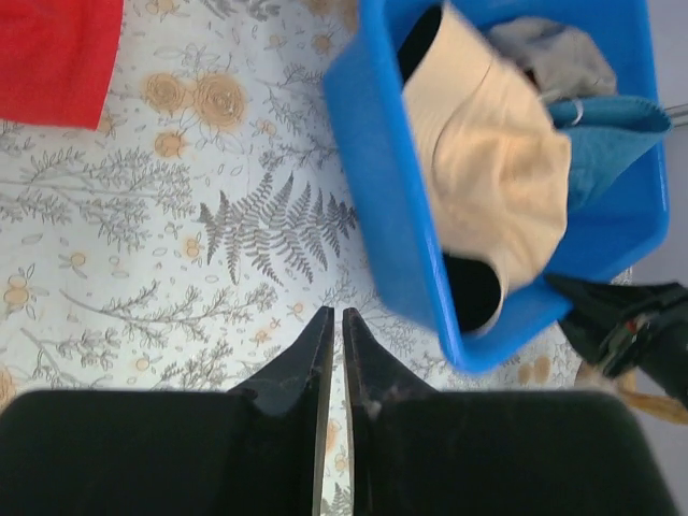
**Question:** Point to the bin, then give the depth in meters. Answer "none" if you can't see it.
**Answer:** <387, 194>, 0.33 m

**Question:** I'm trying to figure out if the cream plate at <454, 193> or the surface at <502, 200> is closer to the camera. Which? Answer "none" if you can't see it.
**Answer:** none

